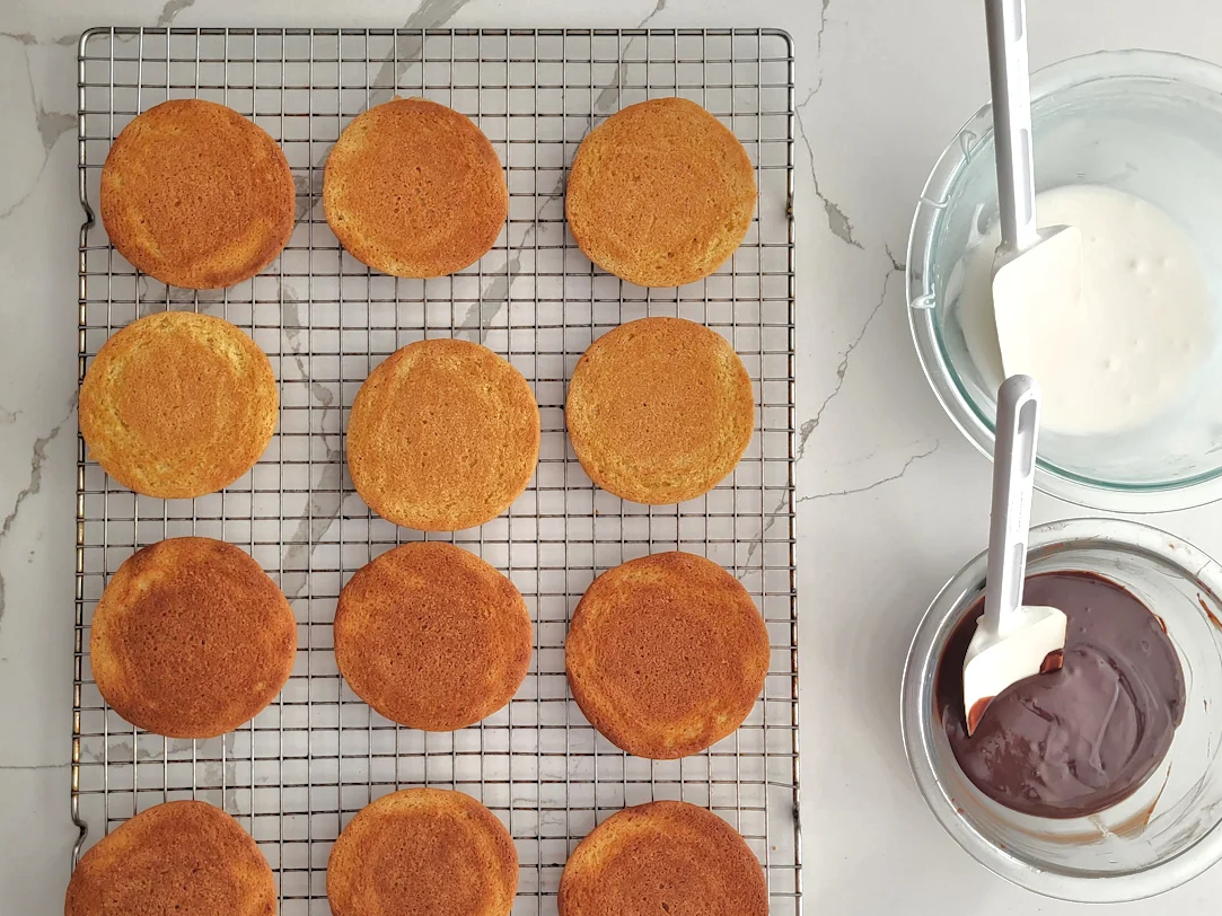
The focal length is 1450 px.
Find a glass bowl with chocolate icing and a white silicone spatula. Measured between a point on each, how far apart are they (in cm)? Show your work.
Glass bowl with chocolate icing: pixel (1105, 719), depth ≈ 63.6 cm
White silicone spatula: pixel (1005, 575), depth ≈ 60.4 cm
Gap in the image plane ≈ 8.2 cm
Depth gap = 63.6 - 60.4 = 3.2 cm
Total distance = √(gap in the image plane² + depth gap²) = √(8.2² + 3.2²) = 8.8 cm
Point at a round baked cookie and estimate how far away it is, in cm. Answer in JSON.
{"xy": [662, 901], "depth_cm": 65.0}
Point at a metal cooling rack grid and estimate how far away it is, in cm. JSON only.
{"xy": [525, 543], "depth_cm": 67.0}
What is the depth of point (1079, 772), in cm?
63.5
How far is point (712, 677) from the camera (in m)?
0.652
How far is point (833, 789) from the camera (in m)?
0.676
